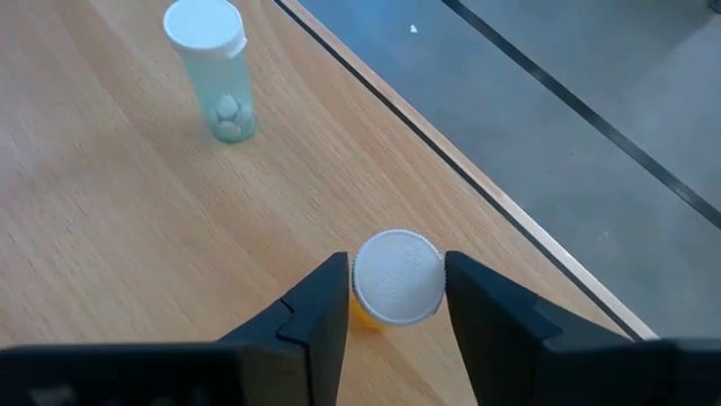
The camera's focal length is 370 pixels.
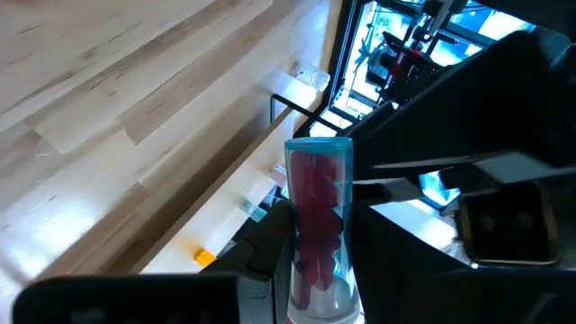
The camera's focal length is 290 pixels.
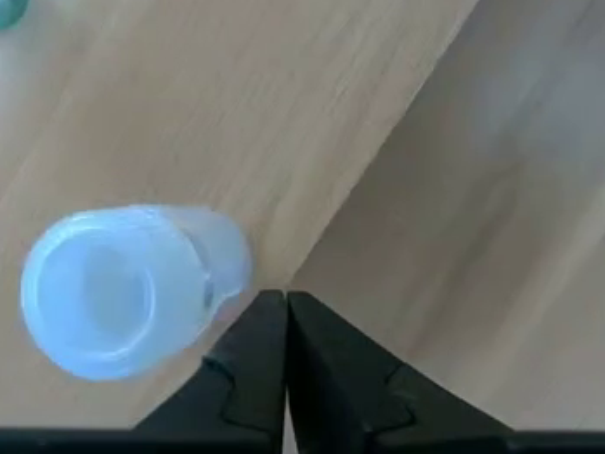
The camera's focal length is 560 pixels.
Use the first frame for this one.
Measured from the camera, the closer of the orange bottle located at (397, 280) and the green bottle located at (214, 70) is the orange bottle.
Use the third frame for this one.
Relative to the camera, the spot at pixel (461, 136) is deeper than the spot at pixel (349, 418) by 12 centimetres.
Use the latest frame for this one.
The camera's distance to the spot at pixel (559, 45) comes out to 19 centimetres.
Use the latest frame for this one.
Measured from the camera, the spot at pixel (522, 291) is 19 centimetres away.
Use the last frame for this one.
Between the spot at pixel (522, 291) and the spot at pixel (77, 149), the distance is 15 centimetres.
